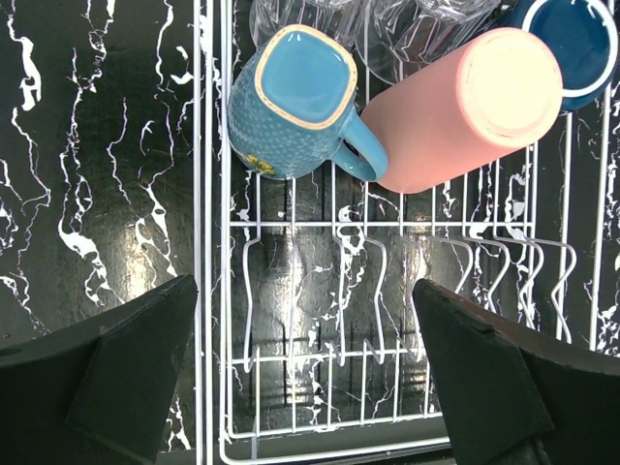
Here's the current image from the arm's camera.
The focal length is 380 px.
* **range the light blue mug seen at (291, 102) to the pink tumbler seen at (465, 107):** 0.086 m.
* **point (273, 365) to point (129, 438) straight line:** 0.239 m.
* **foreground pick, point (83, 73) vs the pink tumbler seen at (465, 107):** The pink tumbler seen at (465, 107).
